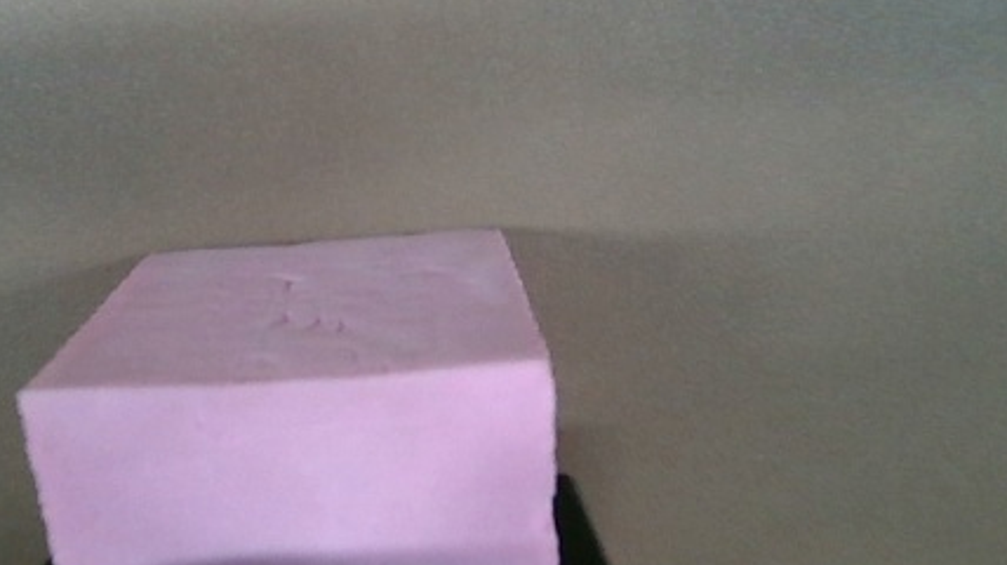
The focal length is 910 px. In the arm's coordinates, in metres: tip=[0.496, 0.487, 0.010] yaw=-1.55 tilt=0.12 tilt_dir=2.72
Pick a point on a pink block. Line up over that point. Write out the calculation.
Pink block: at (292, 460)
Going straight down, the gripper lands at: (341, 507)
Gap right in the image: about 0.001 m
Gap up in the image: about 0.038 m
Image right, in the arm's axes = (cos(yaw), sin(yaw)) = (cos(-1.55), sin(-1.55)) = (0.021, -1.000)
Image up, in the arm's axes = (-sin(yaw), cos(yaw)) = (1.000, 0.021)
Move = gap right * image right + gap up * image up = 0.001 * (0.021, -1.000) + 0.038 * (1.000, 0.021) = (0.038, 0.000) m
Goal = tip + move = (0.496, 0.487) + (0.038, 0.000) = (0.534, 0.487) m
Length of the move = sqrt(0.038^2 + 0.000^2) = 0.038 m
Lined up already (within 0.02 m)? 0.038 >= 0.02, so no
